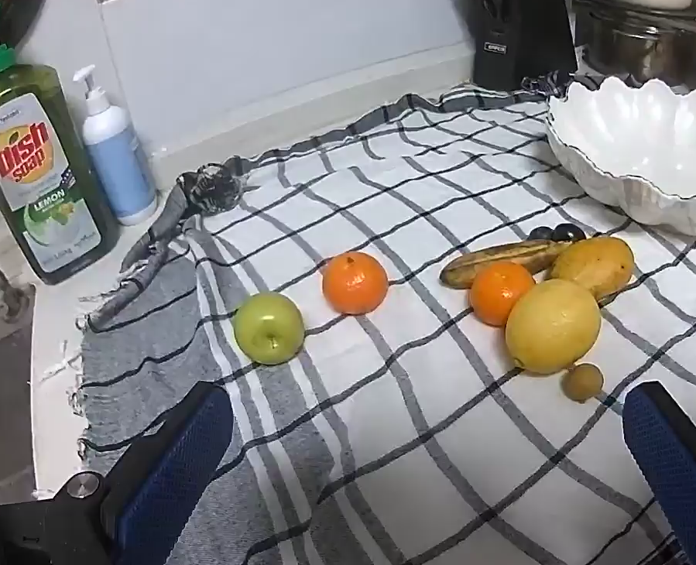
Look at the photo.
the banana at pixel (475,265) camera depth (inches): 13.2
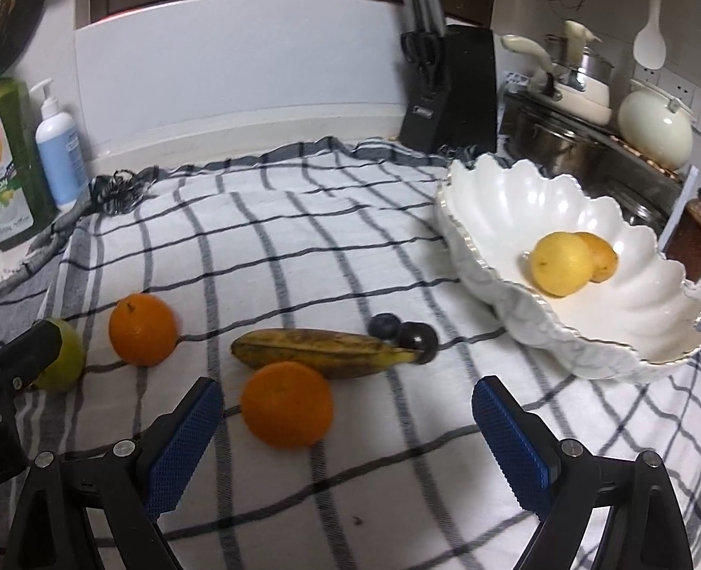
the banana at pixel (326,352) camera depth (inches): 6.8
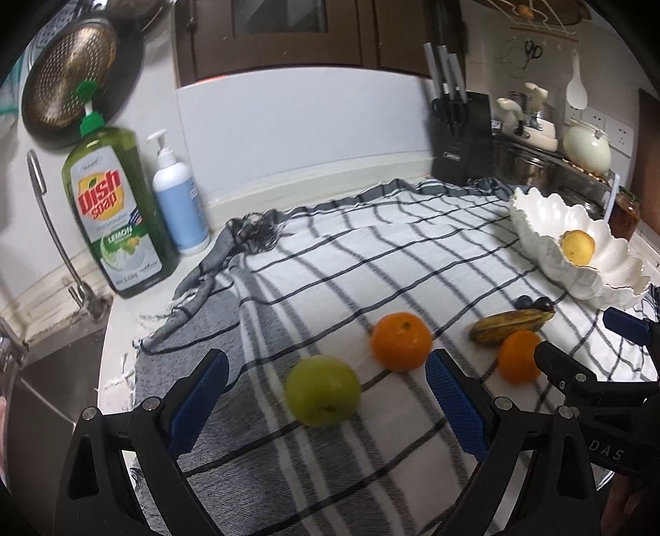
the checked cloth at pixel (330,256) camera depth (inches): 12.2
